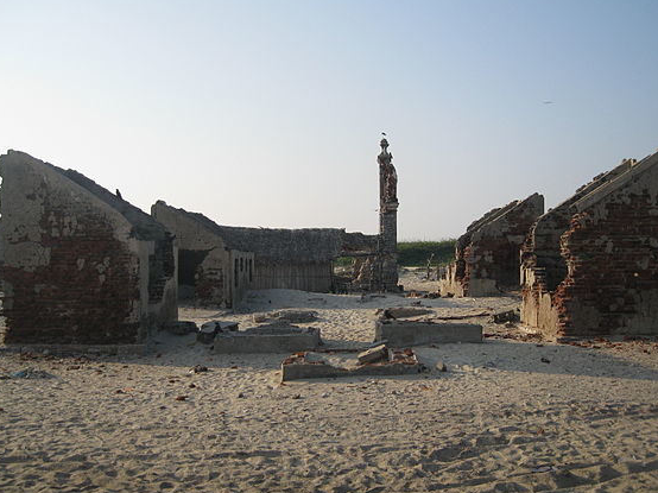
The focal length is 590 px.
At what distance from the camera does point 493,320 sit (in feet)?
43.1

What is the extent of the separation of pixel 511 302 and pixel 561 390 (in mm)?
9711

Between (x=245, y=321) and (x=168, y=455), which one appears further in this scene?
(x=245, y=321)

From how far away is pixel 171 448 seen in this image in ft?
17.7

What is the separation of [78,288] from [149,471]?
20.5 ft

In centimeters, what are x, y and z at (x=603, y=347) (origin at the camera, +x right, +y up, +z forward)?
(458, -168, 963)

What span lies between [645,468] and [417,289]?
2359 cm

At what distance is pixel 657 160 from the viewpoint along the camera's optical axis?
1030cm

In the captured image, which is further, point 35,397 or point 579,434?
point 35,397

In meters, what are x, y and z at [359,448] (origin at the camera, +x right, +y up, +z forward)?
(0.28, -1.83, 5.32)

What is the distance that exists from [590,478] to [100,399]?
5.46 metres

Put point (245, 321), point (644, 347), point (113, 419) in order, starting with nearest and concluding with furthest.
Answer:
point (113, 419) → point (644, 347) → point (245, 321)

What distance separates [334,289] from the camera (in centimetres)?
2721

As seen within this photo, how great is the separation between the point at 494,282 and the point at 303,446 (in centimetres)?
1427

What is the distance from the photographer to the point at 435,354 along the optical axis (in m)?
9.34

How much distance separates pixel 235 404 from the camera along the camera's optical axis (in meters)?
6.87

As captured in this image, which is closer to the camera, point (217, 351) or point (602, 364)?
point (602, 364)

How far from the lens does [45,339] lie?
1032 centimetres

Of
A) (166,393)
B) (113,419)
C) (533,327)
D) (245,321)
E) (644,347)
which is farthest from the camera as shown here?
(245,321)

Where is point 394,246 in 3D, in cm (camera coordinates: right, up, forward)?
(330, 0, 2915)

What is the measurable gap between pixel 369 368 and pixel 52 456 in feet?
13.6

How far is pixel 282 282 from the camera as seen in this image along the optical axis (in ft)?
86.3

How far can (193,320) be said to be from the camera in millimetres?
15320
